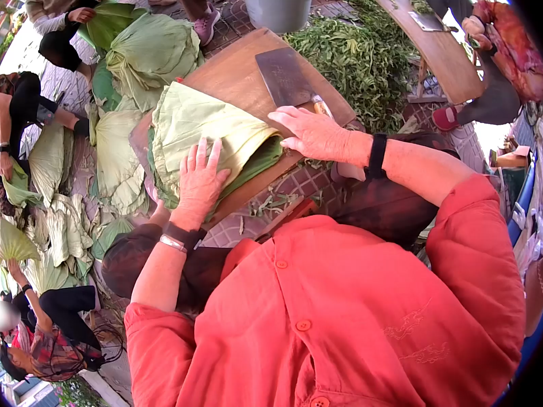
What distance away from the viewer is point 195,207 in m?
0.351

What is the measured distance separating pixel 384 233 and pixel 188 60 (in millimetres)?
885

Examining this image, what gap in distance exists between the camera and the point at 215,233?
2.408ft

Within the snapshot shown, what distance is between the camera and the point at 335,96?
0.401 metres

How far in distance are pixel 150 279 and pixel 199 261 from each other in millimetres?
126

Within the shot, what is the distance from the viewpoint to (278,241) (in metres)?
0.309

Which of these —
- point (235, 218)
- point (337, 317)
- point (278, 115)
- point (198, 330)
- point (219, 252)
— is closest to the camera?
point (337, 317)

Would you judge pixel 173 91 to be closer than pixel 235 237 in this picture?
Yes

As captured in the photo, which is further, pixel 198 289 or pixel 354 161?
pixel 198 289

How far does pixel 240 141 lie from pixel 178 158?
0.490 feet

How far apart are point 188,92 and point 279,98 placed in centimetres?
20.4

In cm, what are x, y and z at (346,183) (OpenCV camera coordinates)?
(25.9, -6.5, 68.4)

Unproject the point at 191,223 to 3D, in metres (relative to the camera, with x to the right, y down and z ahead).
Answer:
(-0.136, 0.035, 0.342)

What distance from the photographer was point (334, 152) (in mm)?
294

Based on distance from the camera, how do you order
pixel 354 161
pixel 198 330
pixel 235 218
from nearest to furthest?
pixel 198 330 → pixel 354 161 → pixel 235 218

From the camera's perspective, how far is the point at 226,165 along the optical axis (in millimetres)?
412

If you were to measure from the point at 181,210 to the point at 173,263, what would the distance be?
9.5 cm

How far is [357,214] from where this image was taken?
0.386m

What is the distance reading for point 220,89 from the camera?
40.7 centimetres

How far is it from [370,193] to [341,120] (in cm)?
16.4

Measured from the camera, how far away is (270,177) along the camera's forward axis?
42.1 centimetres

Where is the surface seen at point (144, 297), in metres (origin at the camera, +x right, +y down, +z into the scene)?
(-0.203, 0.157, 0.270)
